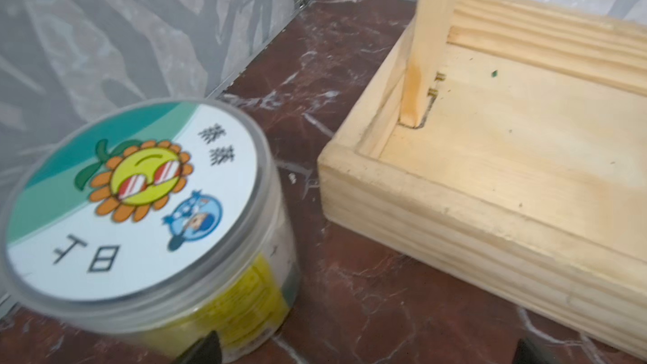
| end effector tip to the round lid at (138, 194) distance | 87 mm. |
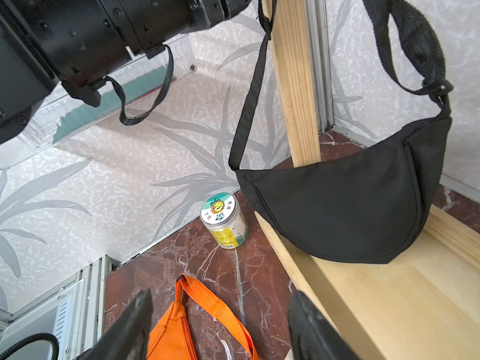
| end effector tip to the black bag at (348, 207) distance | 311 mm. |
